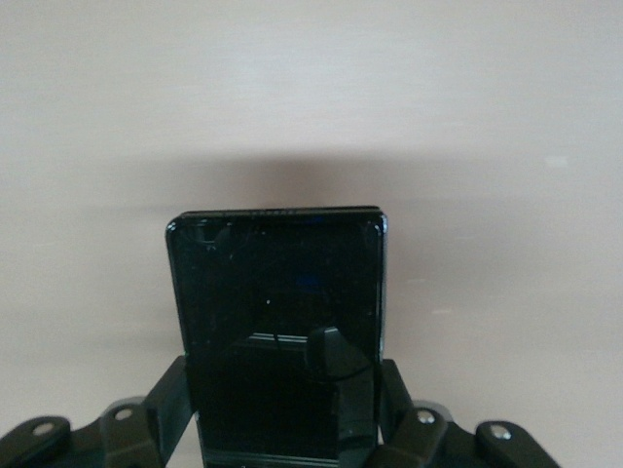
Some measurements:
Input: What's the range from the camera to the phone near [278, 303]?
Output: about 12.9 centimetres
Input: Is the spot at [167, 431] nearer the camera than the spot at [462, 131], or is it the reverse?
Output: the spot at [167, 431]
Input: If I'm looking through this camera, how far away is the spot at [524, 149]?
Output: about 18.6 centimetres
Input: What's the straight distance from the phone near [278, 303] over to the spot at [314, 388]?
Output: about 3.5 centimetres
